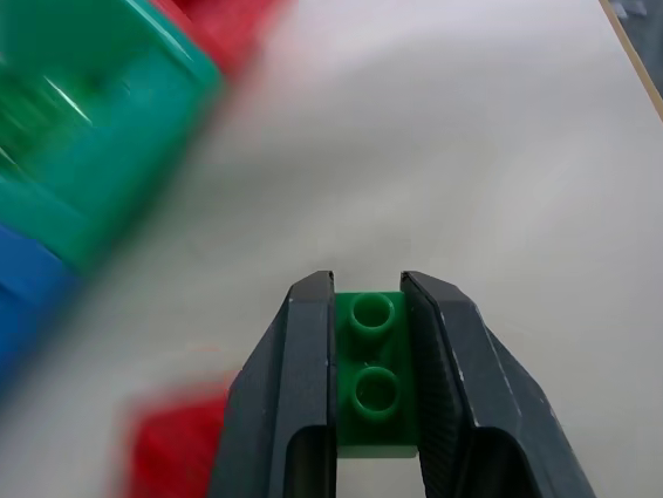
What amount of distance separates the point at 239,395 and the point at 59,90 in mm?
240

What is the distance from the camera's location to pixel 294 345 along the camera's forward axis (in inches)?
2.66

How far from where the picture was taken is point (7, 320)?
13.2 cm

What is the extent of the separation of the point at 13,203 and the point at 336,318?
119 mm

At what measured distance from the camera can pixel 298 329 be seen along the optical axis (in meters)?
0.07

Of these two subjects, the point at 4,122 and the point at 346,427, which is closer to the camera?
the point at 346,427

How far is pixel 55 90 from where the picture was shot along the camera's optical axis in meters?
0.24

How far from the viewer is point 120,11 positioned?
203 mm

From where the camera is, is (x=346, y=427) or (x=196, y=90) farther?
(x=196, y=90)

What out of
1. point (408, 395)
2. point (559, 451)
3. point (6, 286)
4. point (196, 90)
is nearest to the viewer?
point (559, 451)

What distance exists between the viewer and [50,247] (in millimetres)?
145

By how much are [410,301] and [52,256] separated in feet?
0.39

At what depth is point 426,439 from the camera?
70mm

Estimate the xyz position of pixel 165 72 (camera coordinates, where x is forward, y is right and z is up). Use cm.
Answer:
(20.9, -7.5, 8.0)

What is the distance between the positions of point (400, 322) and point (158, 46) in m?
0.18

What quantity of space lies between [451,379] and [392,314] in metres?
0.02

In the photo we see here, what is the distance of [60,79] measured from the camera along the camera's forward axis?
23.4cm

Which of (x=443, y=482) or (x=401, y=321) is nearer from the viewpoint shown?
(x=443, y=482)

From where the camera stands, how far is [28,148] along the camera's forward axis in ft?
0.72

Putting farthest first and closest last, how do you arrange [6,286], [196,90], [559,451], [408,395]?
[196,90]
[6,286]
[408,395]
[559,451]

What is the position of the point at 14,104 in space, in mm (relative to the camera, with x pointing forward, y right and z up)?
(238, -163, 74)

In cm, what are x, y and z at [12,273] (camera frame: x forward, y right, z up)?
(13.6, -9.5, -0.7)
